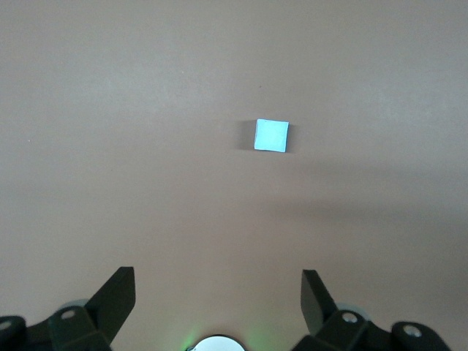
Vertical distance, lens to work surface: 63 centimetres
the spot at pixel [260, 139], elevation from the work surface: 6 centimetres
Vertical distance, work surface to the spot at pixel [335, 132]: 0 centimetres
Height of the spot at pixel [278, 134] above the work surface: 6 centimetres
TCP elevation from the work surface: 48 centimetres
